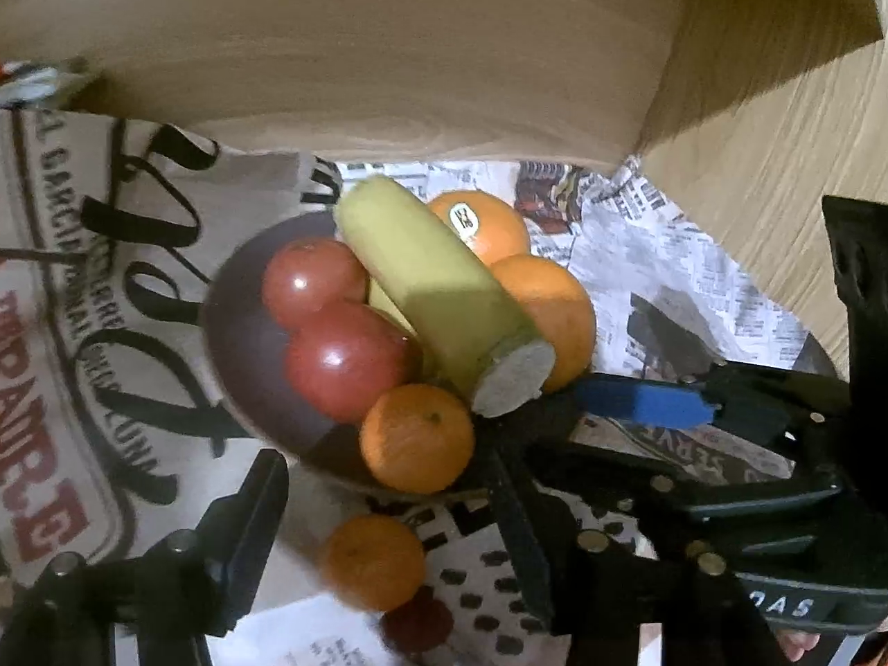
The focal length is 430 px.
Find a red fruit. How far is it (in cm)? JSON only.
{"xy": [348, 354], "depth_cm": 14.5}
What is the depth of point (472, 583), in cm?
14.1
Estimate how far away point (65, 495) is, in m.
0.128
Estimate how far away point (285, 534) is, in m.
0.143
